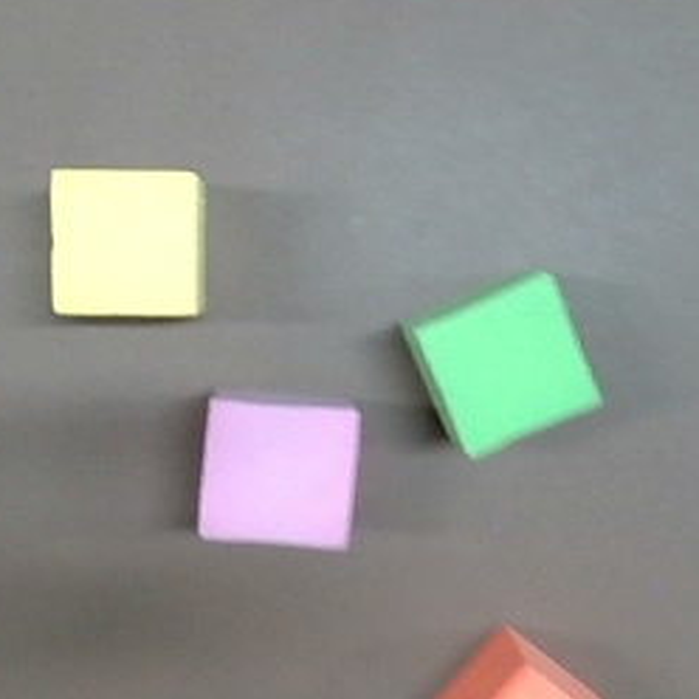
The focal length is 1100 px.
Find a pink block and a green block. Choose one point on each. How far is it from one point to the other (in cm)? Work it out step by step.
Pink block: at (280, 460), depth ≈ 45.5 cm
Green block: at (497, 359), depth ≈ 44.9 cm
Offset in the image plane ≈ 9.8 cm
Depth offset = 45.5 - 44.9 = 0.6 cm
Total distance = sqrt(offset in the image plane^2 + depth offset^2) = sqrt(9.8^2 + 0.6^2) = 9.8 cm
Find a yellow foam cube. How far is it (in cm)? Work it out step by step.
Position in the image: (128, 240)
Edges: (52, 243), (204, 243)
Size in pixels = 204 - 52 = 152 px
Actual size ≈ 6.1 cm
Distance from the camera = focal length * actual size / size in pixels = 1100 * 6.1 / 152 = 44.1 cm
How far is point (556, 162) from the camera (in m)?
0.495
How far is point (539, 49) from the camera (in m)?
0.488
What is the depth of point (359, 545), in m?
0.523
